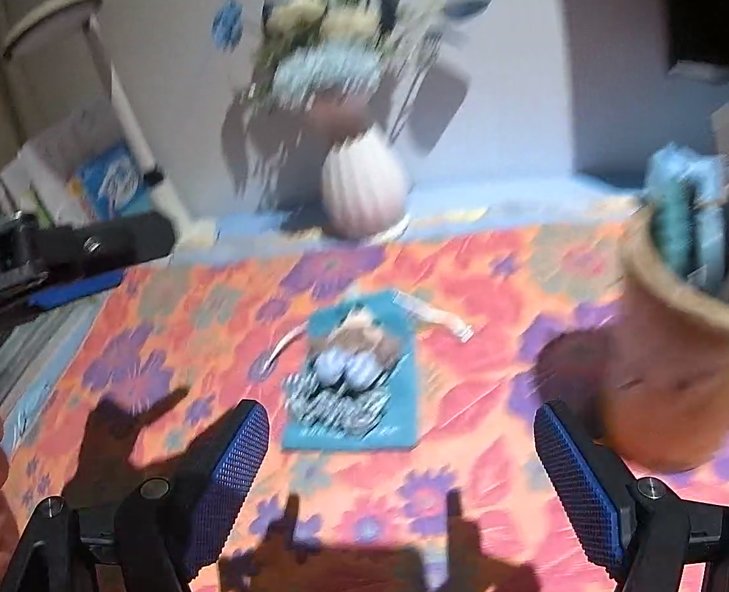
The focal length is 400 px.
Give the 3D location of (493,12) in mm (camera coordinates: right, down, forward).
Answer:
(136, -319, 354)

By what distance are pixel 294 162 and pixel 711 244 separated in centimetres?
53.6

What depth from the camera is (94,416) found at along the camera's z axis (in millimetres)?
348

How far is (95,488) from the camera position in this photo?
27.4cm

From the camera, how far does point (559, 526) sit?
16.9 cm

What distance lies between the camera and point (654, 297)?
0.419 feet

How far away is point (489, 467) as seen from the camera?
211 mm

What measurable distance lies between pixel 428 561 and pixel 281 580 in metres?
0.087

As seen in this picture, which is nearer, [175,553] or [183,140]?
[175,553]

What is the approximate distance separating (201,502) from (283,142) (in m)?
0.548

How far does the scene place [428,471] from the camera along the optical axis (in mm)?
222

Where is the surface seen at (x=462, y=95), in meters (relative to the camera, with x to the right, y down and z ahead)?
(0.114, -0.243, 0.434)

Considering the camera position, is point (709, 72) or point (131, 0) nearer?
point (709, 72)

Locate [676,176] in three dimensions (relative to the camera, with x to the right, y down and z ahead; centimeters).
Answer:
(13.7, -5.4, 13.4)

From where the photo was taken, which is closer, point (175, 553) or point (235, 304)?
point (175, 553)

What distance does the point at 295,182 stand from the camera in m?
0.586

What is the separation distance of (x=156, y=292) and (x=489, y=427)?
463 millimetres

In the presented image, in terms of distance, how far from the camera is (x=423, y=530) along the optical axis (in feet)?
0.638

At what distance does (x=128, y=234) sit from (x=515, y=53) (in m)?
0.441

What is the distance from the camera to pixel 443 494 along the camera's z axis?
0.208 m

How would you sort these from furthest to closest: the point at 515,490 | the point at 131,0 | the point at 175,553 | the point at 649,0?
1. the point at 131,0
2. the point at 649,0
3. the point at 515,490
4. the point at 175,553

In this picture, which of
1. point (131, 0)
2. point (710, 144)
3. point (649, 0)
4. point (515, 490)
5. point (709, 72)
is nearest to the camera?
point (515, 490)

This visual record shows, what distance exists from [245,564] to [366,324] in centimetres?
18.1
